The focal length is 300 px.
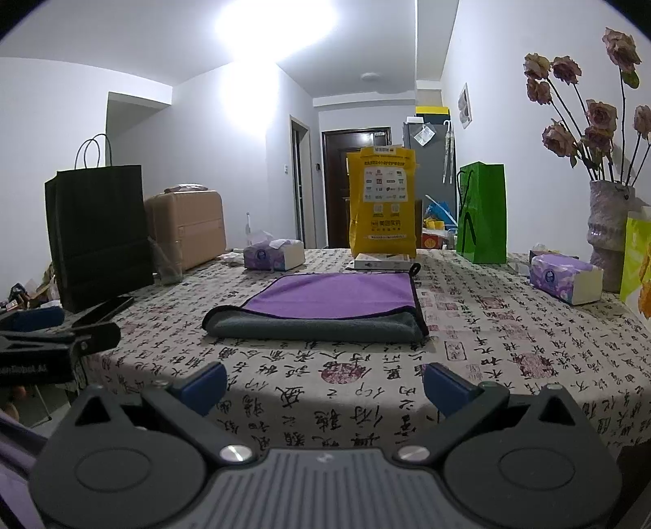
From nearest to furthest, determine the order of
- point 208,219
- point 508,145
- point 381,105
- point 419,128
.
point 208,219 → point 508,145 → point 419,128 → point 381,105

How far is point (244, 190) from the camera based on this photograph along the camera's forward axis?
303.9cm

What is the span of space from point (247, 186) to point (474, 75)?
2.44 meters

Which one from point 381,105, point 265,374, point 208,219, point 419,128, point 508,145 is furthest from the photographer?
point 381,105

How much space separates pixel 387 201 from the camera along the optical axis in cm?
74.7

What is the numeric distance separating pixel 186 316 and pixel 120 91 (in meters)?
3.37

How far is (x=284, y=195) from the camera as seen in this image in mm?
3440

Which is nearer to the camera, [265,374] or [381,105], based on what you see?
[265,374]

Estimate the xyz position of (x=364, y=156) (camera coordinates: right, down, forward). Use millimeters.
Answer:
(95, -355, 723)

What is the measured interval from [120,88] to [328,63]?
97.87 inches

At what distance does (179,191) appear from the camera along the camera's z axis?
772mm

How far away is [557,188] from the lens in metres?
0.82

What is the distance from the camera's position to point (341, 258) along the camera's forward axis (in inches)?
33.78

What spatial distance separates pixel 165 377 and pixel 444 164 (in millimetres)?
3334

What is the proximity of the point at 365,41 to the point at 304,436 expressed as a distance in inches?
141.51

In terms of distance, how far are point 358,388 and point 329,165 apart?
506.7cm

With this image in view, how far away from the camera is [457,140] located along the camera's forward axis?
2624 mm

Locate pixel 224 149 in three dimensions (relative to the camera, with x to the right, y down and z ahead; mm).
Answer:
(-1136, -1588, 2948)

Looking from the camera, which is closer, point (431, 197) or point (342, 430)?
point (342, 430)

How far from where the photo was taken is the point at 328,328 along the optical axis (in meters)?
0.36

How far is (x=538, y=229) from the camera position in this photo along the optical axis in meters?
1.04

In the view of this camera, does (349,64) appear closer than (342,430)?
No

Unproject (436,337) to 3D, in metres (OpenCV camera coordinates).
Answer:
(0.132, 0.054, 0.348)
